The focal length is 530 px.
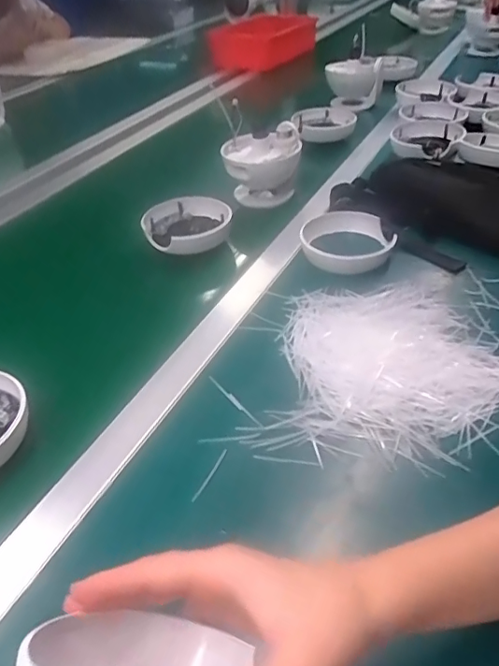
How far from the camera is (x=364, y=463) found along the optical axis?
16.81 inches

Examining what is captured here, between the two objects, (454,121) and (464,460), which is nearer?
(464,460)

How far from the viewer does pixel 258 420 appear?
1.528ft

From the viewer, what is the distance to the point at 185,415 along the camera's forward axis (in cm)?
46.6

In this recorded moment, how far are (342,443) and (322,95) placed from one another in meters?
1.490

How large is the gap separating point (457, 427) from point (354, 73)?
88.8 centimetres

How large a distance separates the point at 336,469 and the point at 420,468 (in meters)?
0.067

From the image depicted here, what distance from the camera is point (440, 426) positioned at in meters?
0.450

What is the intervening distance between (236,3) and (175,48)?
0.291 metres

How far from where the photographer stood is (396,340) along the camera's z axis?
1.704 ft

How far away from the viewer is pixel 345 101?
1.122 m

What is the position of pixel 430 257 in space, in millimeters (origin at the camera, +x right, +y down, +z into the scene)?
(228, -95, 663)

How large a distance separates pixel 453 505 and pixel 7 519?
368 millimetres

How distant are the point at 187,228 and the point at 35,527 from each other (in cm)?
43.7

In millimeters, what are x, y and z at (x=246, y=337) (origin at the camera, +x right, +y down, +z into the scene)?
(-3, 4, 548)

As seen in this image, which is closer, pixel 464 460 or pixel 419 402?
pixel 464 460

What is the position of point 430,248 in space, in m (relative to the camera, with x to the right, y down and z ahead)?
(0.231, -0.108, 0.670)

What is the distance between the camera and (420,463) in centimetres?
42.4

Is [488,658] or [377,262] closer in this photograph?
[488,658]

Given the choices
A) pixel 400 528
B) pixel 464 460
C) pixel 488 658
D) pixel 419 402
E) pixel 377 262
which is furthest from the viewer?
pixel 377 262

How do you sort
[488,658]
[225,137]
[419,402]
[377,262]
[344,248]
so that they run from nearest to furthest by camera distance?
[488,658]
[419,402]
[377,262]
[344,248]
[225,137]

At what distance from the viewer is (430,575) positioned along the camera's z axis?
245 mm

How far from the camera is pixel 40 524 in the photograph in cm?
67.3
